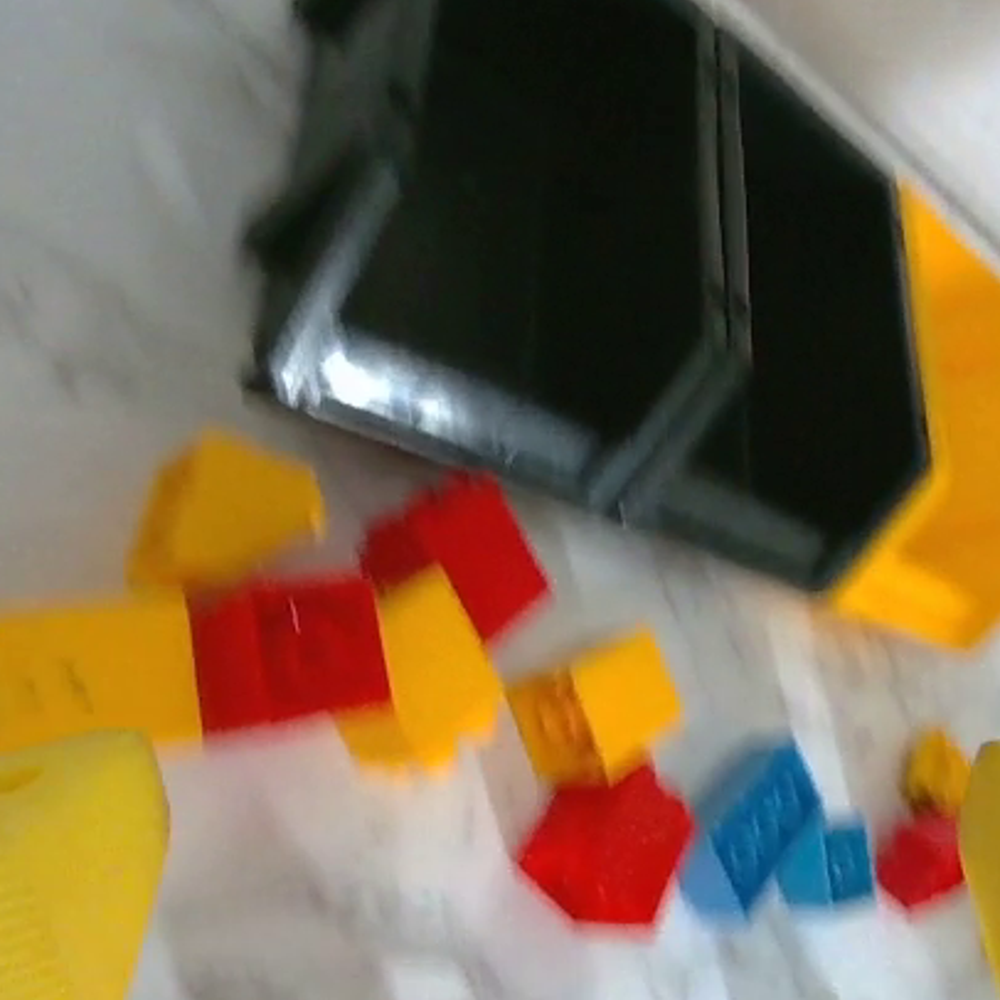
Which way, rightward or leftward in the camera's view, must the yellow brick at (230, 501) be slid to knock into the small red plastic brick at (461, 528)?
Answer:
rightward
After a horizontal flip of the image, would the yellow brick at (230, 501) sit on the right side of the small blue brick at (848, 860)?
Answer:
yes
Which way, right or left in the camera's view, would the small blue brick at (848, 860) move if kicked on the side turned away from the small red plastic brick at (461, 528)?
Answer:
left
